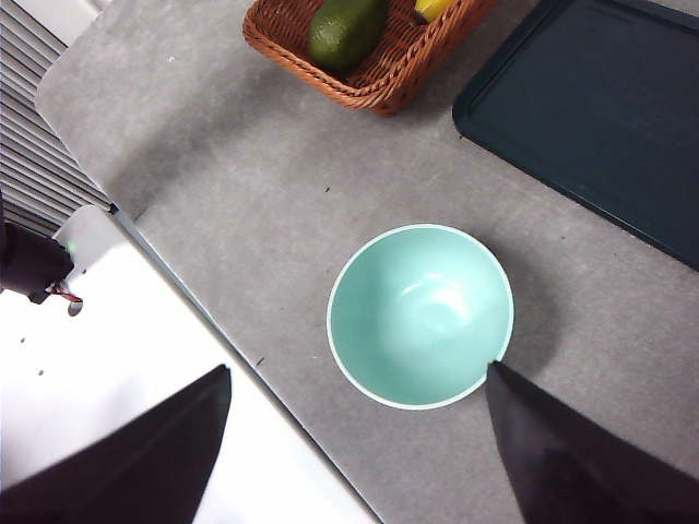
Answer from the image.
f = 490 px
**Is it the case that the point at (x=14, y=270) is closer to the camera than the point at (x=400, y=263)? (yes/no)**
no

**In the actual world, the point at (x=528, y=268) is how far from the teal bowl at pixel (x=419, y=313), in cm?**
8.3

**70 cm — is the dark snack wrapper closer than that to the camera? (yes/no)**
no dark snack wrapper in this image

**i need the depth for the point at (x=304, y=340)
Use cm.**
39.3

